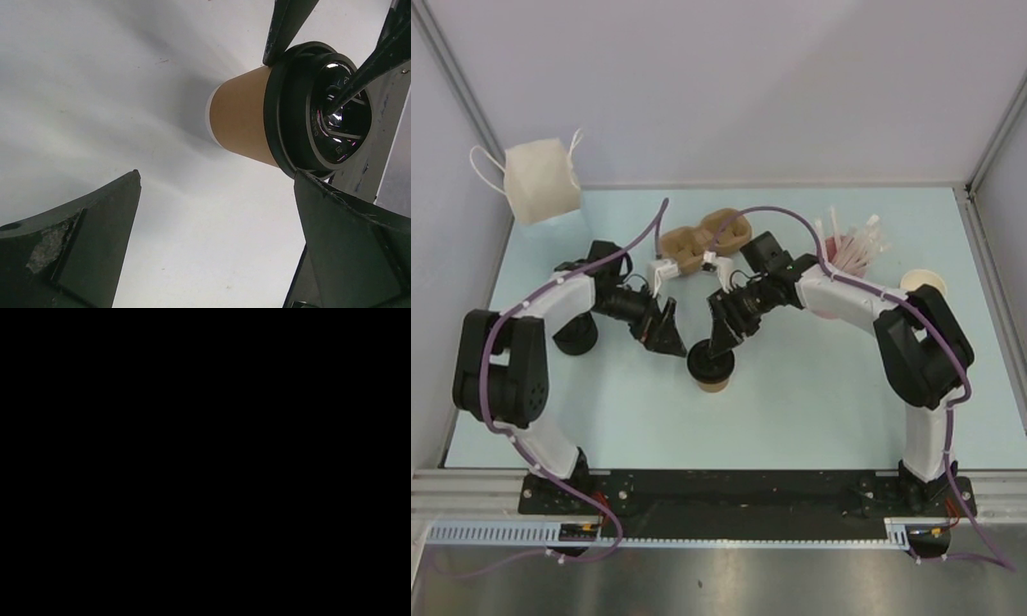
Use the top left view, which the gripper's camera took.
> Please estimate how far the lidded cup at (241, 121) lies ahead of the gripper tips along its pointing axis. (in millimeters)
Roughly 51 mm.
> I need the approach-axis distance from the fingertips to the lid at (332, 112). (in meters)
Something like 0.037 m.
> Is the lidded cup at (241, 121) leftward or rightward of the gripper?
Confirmed: right.
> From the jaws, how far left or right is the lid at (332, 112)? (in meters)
Probably 0.071 m right.
